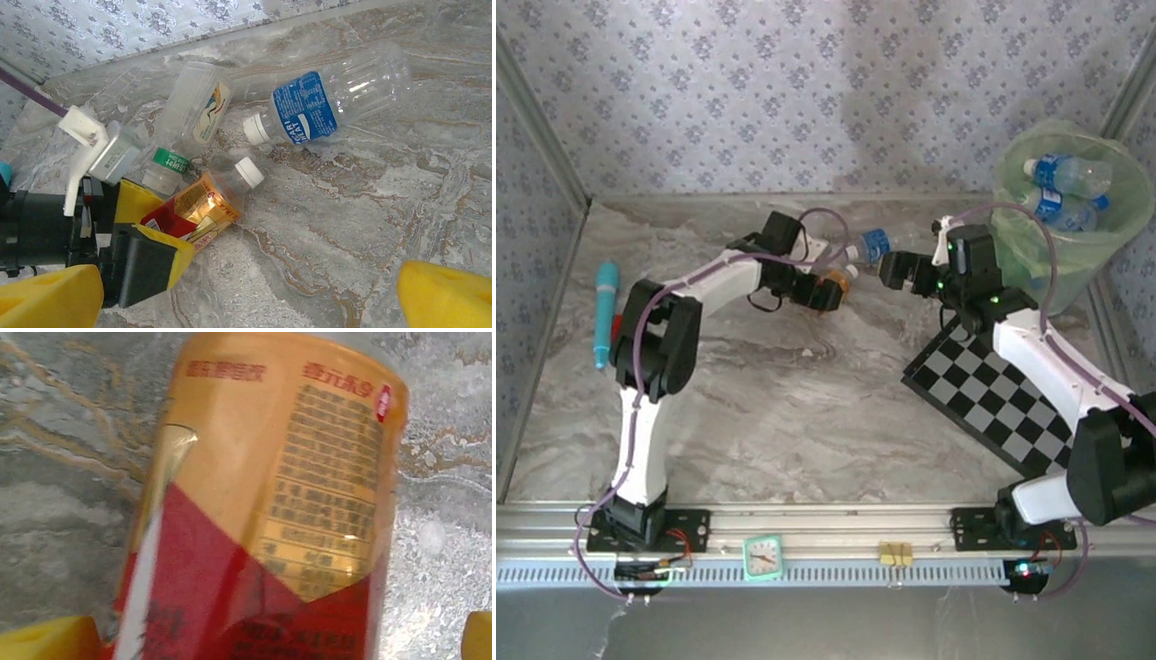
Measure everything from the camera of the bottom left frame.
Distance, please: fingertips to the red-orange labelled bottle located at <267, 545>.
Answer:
~33 millimetres
